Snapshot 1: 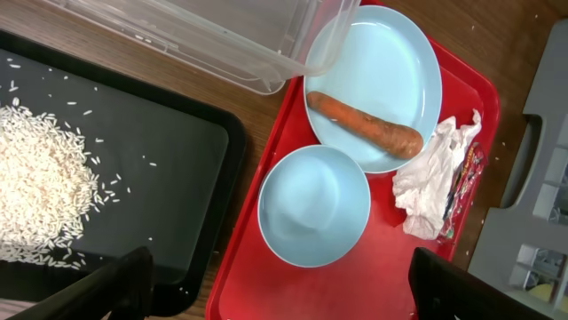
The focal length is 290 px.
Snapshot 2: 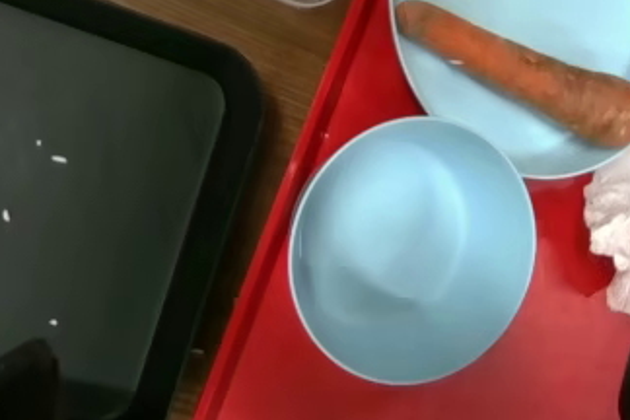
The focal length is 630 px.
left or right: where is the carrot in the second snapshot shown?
right
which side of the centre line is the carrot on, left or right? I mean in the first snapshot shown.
right
